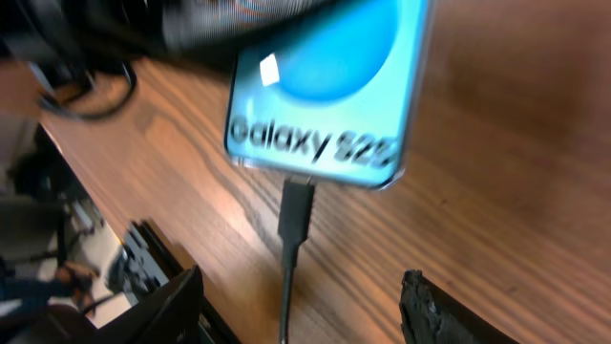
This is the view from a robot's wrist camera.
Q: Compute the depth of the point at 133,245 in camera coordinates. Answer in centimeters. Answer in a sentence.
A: Relative to the camera, the point at 133,245 sits at a depth of 35.7 centimeters.
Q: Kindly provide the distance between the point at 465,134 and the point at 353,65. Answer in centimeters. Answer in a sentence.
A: The point at 465,134 and the point at 353,65 sit about 13.5 centimeters from each other.
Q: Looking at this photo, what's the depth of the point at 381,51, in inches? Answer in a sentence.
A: From the lens, the point at 381,51 is about 3.9 inches away.
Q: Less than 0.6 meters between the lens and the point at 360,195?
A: Yes
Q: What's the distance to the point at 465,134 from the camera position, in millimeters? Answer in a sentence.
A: The range from the camera to the point at 465,134 is 203 millimeters.
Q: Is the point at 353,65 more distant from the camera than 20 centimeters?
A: No
